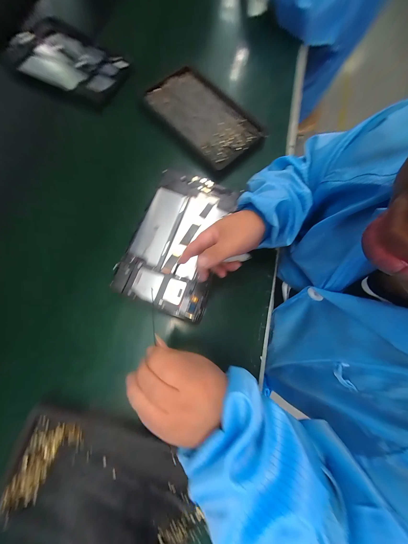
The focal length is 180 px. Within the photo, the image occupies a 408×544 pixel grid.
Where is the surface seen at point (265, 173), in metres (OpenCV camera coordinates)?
(0.095, -0.151, 0.282)

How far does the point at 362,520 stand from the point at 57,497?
0.335m

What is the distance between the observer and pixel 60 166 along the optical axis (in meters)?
0.396

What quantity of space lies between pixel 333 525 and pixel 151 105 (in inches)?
24.49

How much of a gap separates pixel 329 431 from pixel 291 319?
0.428 ft

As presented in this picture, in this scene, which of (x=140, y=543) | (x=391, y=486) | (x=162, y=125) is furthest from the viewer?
(x=162, y=125)

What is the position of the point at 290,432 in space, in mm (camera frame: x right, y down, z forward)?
(79, 148, 168)

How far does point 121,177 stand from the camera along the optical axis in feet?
1.324

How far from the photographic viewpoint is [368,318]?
0.564ft

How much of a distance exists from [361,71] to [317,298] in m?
1.218

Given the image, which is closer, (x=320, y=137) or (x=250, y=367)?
(x=320, y=137)

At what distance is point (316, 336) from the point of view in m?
0.237

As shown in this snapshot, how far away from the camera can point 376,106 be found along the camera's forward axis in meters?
0.951

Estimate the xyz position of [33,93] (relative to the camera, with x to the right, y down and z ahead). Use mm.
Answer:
(-322, -336, 345)

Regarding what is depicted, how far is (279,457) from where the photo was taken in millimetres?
159

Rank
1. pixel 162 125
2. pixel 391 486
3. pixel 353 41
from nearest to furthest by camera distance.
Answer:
pixel 391 486 → pixel 162 125 → pixel 353 41

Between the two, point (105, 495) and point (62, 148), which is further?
point (62, 148)

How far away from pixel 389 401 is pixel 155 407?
0.638 feet

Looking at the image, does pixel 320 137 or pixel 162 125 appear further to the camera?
pixel 162 125

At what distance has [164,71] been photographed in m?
0.621

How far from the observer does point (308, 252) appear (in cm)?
24.9

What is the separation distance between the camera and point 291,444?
0.527 feet

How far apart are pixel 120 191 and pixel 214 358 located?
0.426 m
